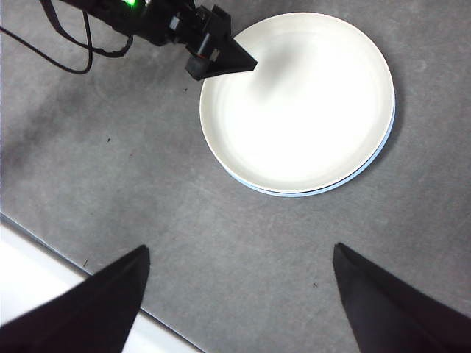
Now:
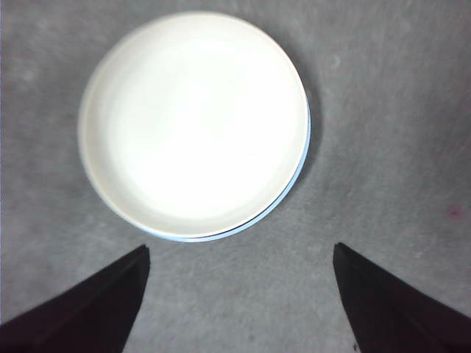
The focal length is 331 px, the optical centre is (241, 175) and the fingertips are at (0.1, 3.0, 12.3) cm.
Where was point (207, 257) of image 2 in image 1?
[285, 214]
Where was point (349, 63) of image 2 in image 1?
[435, 68]
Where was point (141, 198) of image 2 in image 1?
[238, 159]
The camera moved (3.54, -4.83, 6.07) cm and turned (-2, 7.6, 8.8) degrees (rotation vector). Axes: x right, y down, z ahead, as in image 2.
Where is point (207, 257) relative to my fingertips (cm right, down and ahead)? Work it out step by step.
In image 1: (285, 214)
Lens distortion: small
Corrected for the turn = (285, 214) rotated by (2, -7.6, -8.8) degrees = (245, 198)
Parallax in y = 198 - 257 = -59 px
Pixels from centre = 198 - 175 = 23 px
Depth = (focal length · move down - pixels from centre · move ahead) / parallax = (331 · (-4.83) - 23 · 6.07) / (-59) = (-1598.73 - 139.61) / (-59) = -1738.34 / (-59) = 29.5 cm
Right of the camera = (x - centre x) · depth / focal length = (207 - 241) · 29.5 / 331 = -3.0 cm
Down from the camera = (y - centre y) · depth / focal length = (257 - 175) · 29.5 / 331 = 7.3 cm
From the fingertips = (right, down, depth) - fingertips = (-3.0, 7.3, 29.5) - (0.1, 3.0, 12.3) = (-3.1, 4.3, 17.2) cm
Would the fingertips close on that exact spot? no
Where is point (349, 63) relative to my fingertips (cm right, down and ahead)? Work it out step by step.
In image 1: (435, 68)
Lens distortion: small
Corrected for the turn = (435, 68) rotated by (2, -7.6, -8.8) degrees = (364, 38)
Parallax in y = 38 - 63 = -25 px
Pixels from centre = 38 - 175 = -137 px
Depth = (focal length · move down - pixels from centre · move ahead) / parallax = (331 · (-4.83) - (-137) · 6.07) / (-25) = (-1598.73 - (-831.59)) / (-25) = -767.14 / (-25) = 30.7 cm
Right of the camera = (x - centre x) · depth / focal length = (349 - 241) · 30.7 / 331 = 10.0 cm
Down from the camera = (y - centre y) · depth / focal length = (63 - 175) · 30.7 / 331 = -10.4 cm
From the fingertips = (right, down, depth) - fingertips = (10.0, -10.4, 30.7) - (0.1, 3.0, 12.3) = (9.9, -13.4, 18.4) cm
Would the fingertips close on that exact spot? no
